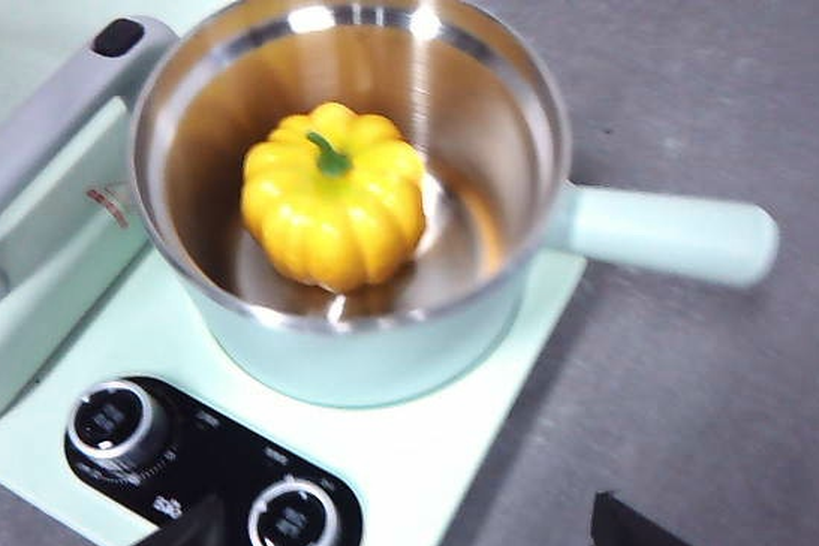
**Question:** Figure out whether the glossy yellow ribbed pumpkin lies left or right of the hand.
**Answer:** left

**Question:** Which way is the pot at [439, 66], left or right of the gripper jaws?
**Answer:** right

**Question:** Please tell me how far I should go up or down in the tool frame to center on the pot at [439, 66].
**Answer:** 8.3 centimeters up

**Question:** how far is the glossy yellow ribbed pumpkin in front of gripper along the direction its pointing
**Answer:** about 17.4 centimeters

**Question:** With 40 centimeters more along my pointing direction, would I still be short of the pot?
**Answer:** no

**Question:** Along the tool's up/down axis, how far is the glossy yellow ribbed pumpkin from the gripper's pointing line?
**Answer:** 3.0 centimeters up

